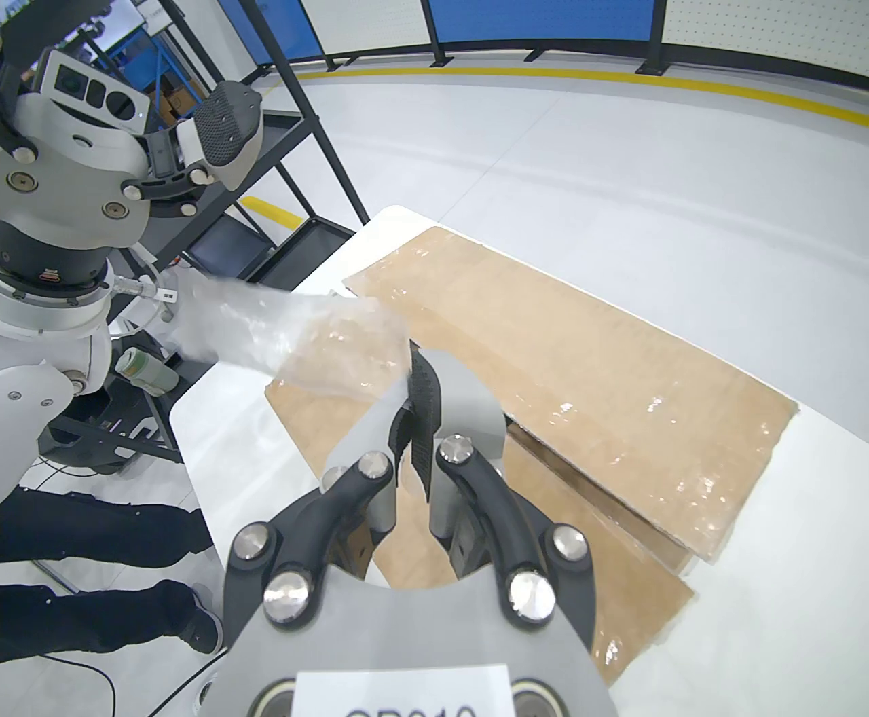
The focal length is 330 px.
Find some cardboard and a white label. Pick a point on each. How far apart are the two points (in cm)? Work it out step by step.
Cardboard: at (671, 429), depth ≈ 18.9 cm
White label: at (457, 690), depth ≈ 5.6 cm
Offset in the image plane ≈ 14.0 cm
Depth offset = 18.9 - 5.6 = 13.3 cm
Distance = sqrt(offset in the image plane^2 + depth offset^2) = sqrt(14.0^2 + 13.3^2) = 19.3 cm
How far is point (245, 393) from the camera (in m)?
0.546
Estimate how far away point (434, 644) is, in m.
0.060
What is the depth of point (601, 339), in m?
0.232
